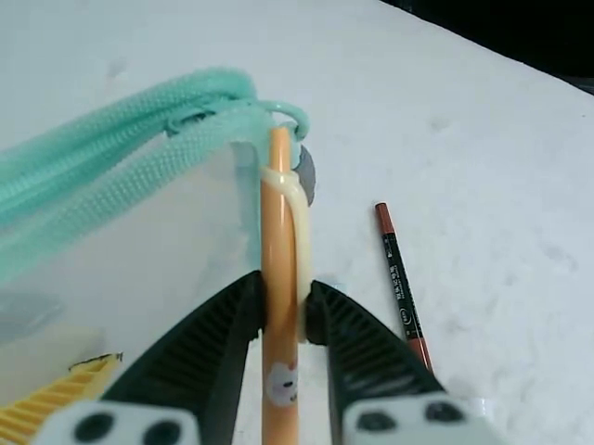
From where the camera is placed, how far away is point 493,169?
348 millimetres

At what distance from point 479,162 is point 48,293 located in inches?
13.55

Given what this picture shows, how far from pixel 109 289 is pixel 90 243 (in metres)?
0.040

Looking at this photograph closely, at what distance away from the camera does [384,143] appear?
354mm

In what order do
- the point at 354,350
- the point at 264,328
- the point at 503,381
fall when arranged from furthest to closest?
1. the point at 503,381
2. the point at 264,328
3. the point at 354,350

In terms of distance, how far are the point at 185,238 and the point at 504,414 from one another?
253 mm

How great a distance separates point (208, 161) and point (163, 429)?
0.948 feet

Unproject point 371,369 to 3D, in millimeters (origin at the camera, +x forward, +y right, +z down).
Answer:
(93, 14, 32)

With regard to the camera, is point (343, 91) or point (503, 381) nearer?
point (503, 381)

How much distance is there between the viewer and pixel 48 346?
280 mm

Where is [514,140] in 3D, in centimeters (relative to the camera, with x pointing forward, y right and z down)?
(35.9, 17.8, -7.0)

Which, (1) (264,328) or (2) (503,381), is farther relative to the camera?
(2) (503,381)

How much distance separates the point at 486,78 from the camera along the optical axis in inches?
15.08

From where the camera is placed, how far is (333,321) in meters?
0.109

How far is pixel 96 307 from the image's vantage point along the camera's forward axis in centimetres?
29.2

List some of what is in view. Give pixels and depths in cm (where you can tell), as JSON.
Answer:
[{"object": "brown pencil", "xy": [398, 284], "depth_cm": 30.2}, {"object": "clear pouch", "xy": [129, 242]}, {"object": "orange pen", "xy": [277, 204], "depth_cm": 11.8}]

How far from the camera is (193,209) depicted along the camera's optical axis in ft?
1.065

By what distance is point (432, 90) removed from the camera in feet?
1.233
